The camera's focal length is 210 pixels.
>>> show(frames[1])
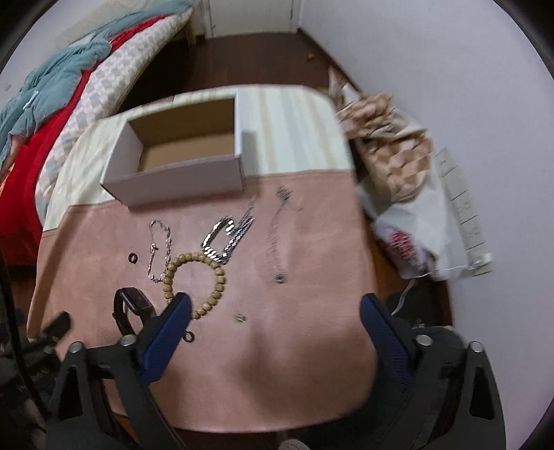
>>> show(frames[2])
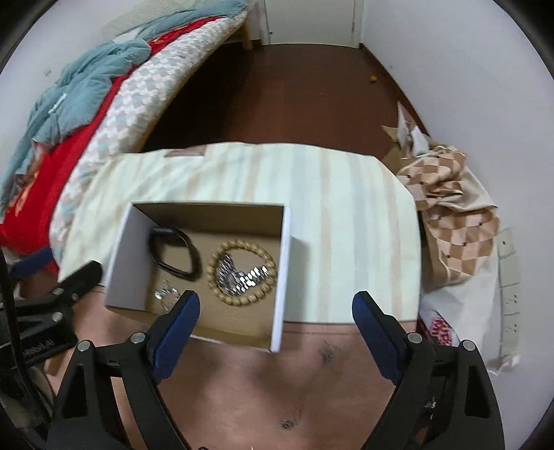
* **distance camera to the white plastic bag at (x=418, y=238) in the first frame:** 21in
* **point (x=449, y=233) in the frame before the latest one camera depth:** 22in
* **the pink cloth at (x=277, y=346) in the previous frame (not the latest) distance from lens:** 8in
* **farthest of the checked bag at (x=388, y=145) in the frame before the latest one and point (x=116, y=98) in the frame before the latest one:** the checked bag at (x=388, y=145) in the frame before the latest one
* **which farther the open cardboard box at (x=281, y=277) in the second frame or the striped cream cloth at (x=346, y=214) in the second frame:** the striped cream cloth
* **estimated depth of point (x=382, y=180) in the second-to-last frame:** 21in
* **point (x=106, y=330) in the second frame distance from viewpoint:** 8in
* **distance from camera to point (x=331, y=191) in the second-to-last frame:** 11in
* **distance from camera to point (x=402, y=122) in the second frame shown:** 23in
